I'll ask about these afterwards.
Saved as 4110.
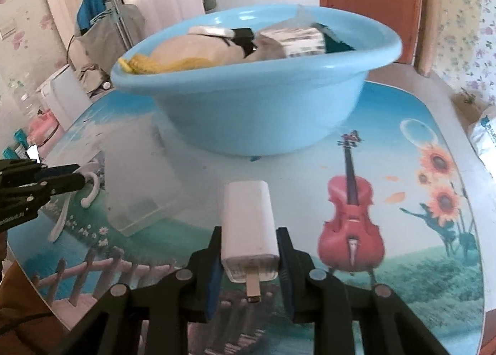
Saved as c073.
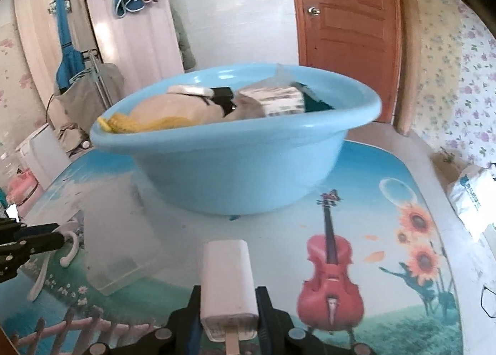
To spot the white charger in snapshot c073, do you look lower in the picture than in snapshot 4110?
yes
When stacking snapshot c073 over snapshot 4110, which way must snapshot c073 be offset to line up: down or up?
up
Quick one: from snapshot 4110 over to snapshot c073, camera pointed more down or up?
up
